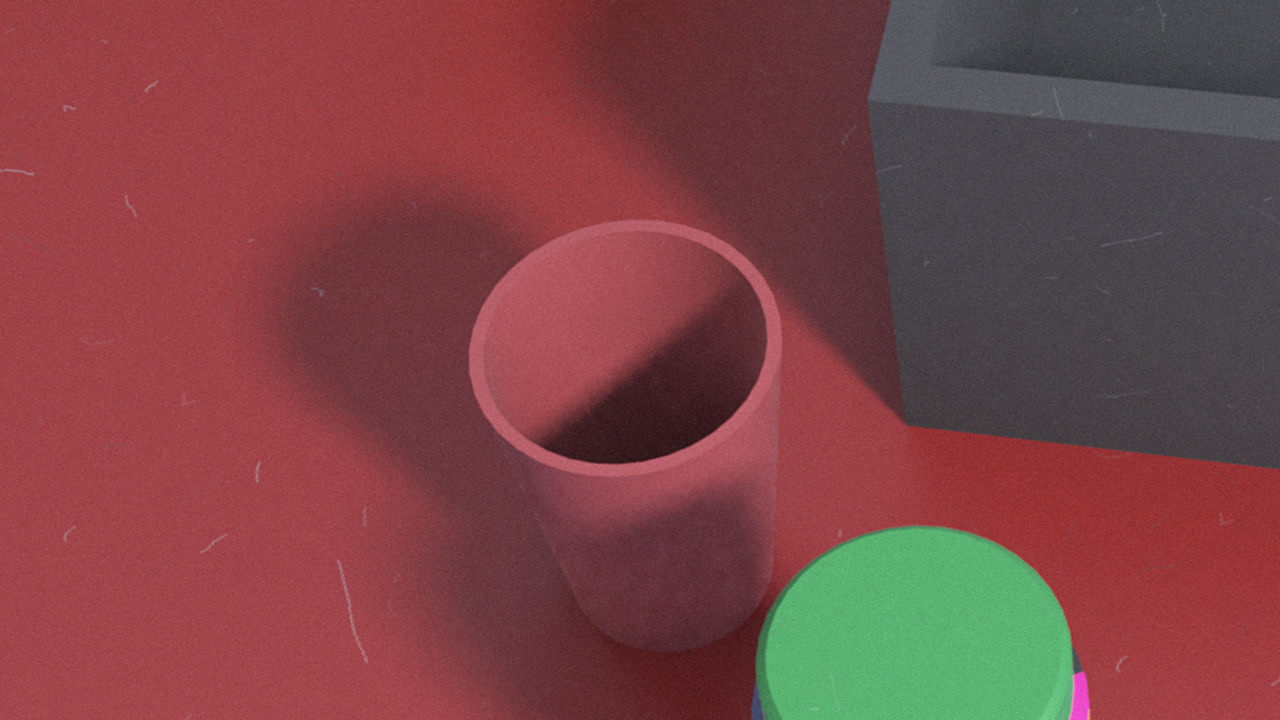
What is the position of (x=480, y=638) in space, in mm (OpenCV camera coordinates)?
(-36, 63, 877)

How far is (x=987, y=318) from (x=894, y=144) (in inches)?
2.43

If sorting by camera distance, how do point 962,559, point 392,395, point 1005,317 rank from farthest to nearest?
point 392,395, point 1005,317, point 962,559

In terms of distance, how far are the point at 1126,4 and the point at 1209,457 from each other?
0.14 meters

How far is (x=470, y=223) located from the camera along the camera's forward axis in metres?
0.95

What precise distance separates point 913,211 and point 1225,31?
0.513ft

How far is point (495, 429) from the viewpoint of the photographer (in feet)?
2.64

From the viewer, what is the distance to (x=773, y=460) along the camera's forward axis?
833 mm

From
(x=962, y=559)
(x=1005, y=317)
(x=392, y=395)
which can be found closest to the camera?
(x=962, y=559)

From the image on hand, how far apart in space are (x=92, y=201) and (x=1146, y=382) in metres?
0.28

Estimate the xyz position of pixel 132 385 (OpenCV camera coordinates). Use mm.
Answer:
(-123, 6, 931)

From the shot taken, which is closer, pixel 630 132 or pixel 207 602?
pixel 207 602

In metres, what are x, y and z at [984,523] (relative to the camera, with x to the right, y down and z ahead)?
(0.079, 0.037, 0.878)

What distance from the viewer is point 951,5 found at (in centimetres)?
82.4

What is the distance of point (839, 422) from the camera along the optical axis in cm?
89.9

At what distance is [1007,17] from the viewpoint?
0.91 meters

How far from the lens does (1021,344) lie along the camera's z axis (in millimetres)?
859

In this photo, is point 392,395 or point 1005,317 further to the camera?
point 392,395

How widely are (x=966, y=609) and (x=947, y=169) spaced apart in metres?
0.13

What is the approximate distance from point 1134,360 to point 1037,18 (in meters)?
0.13

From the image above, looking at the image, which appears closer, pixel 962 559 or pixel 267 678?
pixel 962 559

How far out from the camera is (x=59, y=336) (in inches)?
37.10

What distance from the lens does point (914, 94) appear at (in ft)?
2.62
